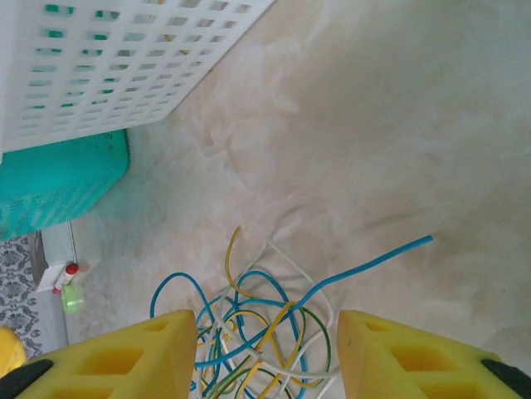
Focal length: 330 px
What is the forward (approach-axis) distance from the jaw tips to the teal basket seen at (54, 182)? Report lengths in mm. Roughly 158 millimetres ahead of the tips.
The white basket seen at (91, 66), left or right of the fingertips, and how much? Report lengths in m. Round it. It comes to 0.07 metres left.
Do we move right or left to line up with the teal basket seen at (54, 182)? Left, that's it.
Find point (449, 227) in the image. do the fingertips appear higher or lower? The fingertips are lower in the image.
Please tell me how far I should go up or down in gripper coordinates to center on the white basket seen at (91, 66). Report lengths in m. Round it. You'd move 0.06 metres up.
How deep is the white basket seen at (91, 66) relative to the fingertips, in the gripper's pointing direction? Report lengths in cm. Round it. About 7 centimetres, forward only.
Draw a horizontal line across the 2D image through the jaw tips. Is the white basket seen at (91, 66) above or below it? In the 2D image, the white basket seen at (91, 66) is above the jaw tips.
